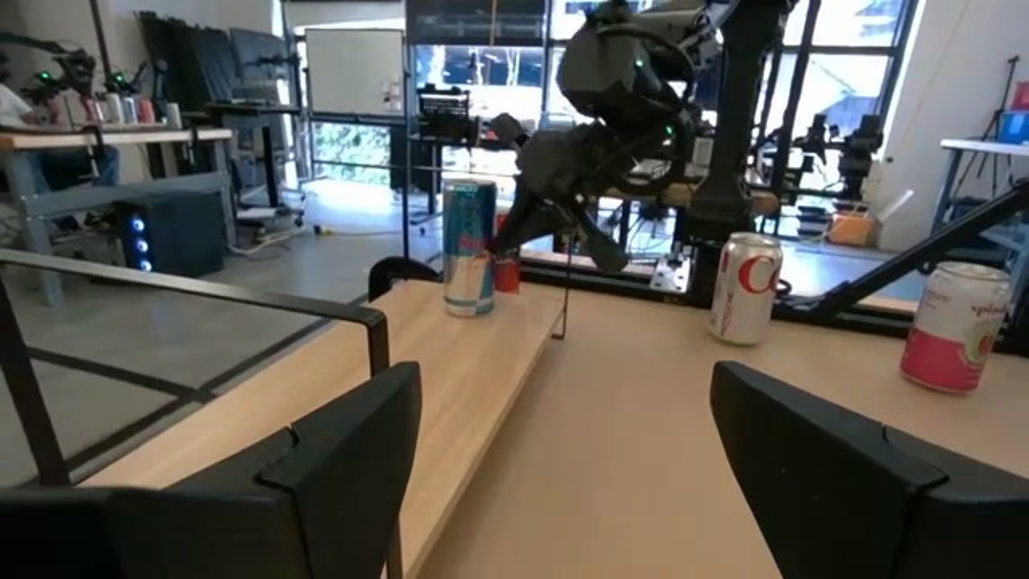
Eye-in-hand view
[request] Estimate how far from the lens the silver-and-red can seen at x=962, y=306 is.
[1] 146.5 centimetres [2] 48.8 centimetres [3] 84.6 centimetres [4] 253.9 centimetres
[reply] [2] 48.8 centimetres
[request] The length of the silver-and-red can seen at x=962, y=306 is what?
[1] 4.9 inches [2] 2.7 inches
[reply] [1] 4.9 inches
